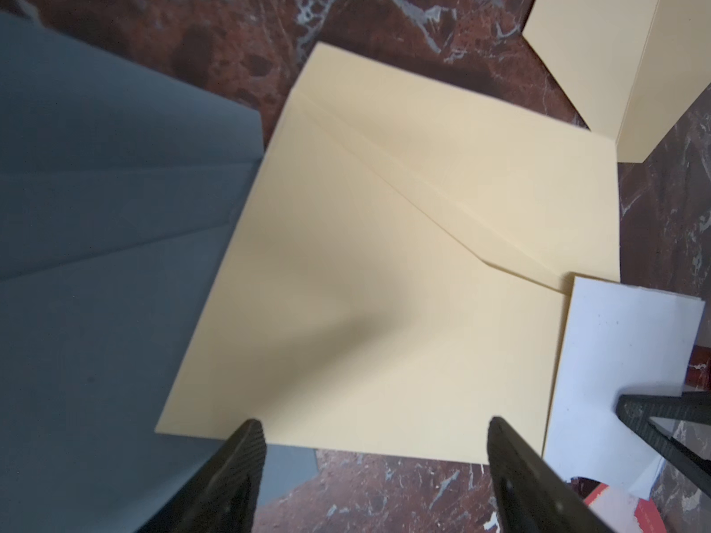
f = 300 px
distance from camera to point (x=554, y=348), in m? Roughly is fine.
0.17 m
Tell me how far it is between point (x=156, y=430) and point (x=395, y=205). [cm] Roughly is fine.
11 cm
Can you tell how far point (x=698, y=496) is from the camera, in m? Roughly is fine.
0.31 m
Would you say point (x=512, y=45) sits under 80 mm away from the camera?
No
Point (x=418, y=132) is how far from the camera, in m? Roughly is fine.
0.12 m
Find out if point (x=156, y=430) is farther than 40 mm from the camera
Yes
